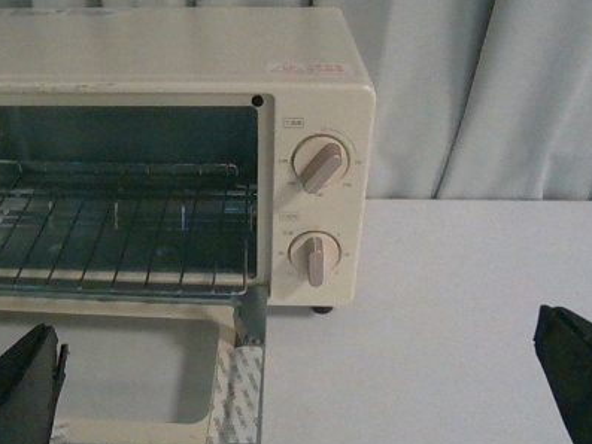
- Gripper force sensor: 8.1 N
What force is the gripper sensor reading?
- The gripper force sensor reads 8.1 N.
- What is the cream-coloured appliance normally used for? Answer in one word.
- Toasting
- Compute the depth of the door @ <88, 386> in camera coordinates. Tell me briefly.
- 41.1 centimetres or so.
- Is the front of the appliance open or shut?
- It is open, with the door folded down.
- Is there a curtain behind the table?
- Yes, a pale one.
